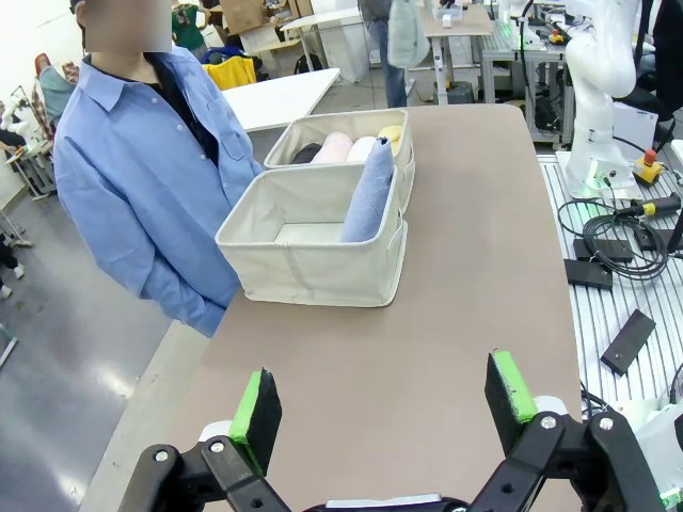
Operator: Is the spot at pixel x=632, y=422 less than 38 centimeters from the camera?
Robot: No
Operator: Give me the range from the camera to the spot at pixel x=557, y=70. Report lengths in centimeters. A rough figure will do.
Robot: 227 centimeters
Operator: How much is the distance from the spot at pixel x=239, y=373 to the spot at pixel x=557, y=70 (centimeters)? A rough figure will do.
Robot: 289 centimeters
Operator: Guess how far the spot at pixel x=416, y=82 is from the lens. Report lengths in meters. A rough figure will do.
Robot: 3.77 meters
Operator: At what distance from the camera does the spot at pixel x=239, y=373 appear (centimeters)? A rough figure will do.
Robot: 59 centimeters
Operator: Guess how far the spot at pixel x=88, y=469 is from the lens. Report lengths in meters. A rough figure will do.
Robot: 1.41 meters
